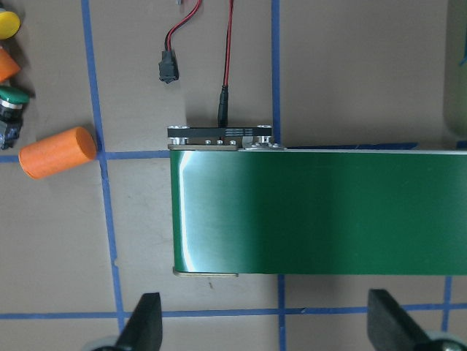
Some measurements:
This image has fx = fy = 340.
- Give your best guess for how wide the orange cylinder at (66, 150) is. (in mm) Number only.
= 45
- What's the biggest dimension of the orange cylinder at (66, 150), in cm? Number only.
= 9.2
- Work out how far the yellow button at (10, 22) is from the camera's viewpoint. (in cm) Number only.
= 41.7
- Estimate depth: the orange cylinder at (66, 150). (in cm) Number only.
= 42.1
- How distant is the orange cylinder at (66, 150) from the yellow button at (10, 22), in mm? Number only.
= 172
